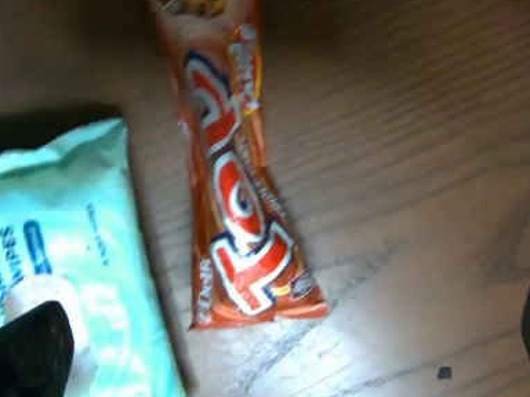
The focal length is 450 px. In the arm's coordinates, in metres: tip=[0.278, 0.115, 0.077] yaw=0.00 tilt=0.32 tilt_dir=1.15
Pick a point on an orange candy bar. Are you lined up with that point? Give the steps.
Orange candy bar: at (240, 200)
Spot straight below the gripper: (262, 252)
Offset right in the picture ≈ -0.007 m
Offset up in the picture ≈ 0.018 m
Picture right, in the arm's axes = (cos(yaw), sin(yaw)) = (cos(0.00), sin(0.00)) = (1.000, 0.000)
Picture up, in the arm's axes = (-sin(yaw), cos(yaw)) = (0.000, 1.000)
Move = offset right · picture right + offset up · picture up = -0.007 · (1.000, 0.000) + 0.018 · (0.000, 1.000) = (-0.007, 0.018) m
Goal = tip + move = (0.278, 0.115) + (-0.007, 0.018) = (0.271, 0.133) m
Length of the move = √((-0.007)² + 0.018²) = 0.019 m
Lined up (within 0.02 m)? 0.019 < 0.02, so yes
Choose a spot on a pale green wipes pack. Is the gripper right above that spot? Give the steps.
Pale green wipes pack: at (40, 269)
Spot straight below the gripper: (262, 252)
Offset right in the picture ≈ -0.071 m
Offset up in the picture ≈ -0.004 m
Picture right, in the arm's axes = (cos(yaw), sin(yaw)) = (cos(0.00), sin(0.00)) = (1.000, 0.000)
Picture up, in the arm's axes = (-sin(yaw), cos(yaw)) = (0.000, 1.000)
Move = offset right · picture right + offset up · picture up = -0.071 · (1.000, 0.000) + (-0.004) · (0.000, 1.000) = (-0.071, -0.004) m
Goal = tip + move = (0.278, 0.115) + (-0.071, -0.004) = (0.207, 0.111) m
Length of the move = √((-0.071)² + (-0.004)²) = 0.071 m
Lined up (within 0.02 m)? 0.071 ≥ 0.02, so no
